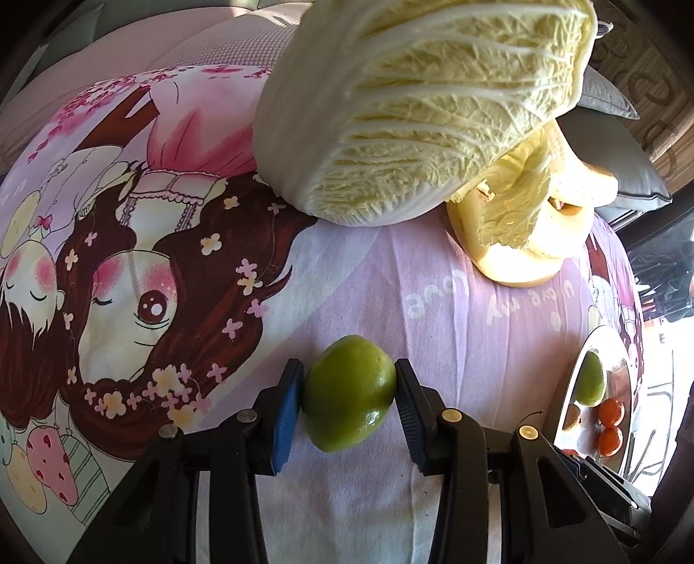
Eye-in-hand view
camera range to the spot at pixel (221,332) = 12.6 cm
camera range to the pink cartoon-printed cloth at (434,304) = 15.6 cm
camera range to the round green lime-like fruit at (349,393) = 9.9 cm
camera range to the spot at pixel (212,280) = 13.1 cm
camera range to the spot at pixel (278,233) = 14.8 cm
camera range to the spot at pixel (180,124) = 15.3 cm
